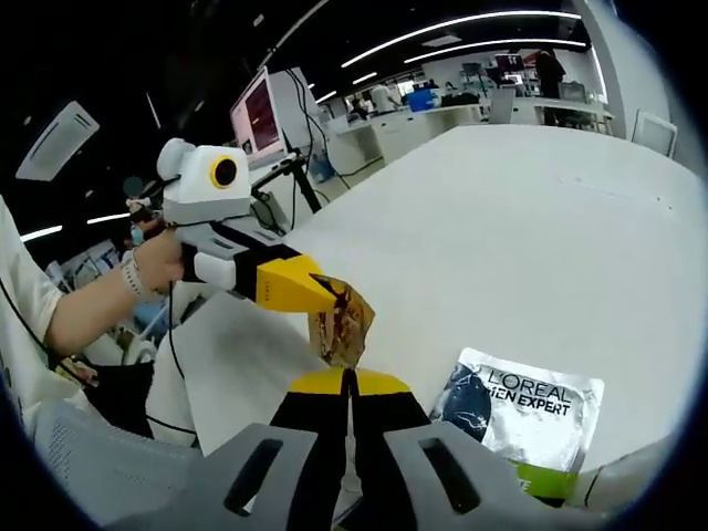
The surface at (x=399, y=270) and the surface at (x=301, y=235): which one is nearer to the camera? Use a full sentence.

In the comparison between the surface at (x=399, y=270) and the surface at (x=301, y=235), the closer to the camera is the surface at (x=399, y=270).

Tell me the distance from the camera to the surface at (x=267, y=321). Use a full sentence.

The distance from the camera to the surface at (x=267, y=321) comes out to 10.5 inches.

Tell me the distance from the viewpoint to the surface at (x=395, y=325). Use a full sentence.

The distance from the camera to the surface at (x=395, y=325) comes out to 7.6 inches.

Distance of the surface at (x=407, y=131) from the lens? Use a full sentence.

The camera depth at the surface at (x=407, y=131) is 85.9 inches.

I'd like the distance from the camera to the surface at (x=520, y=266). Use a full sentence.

The surface at (x=520, y=266) is at a depth of 7.1 inches.

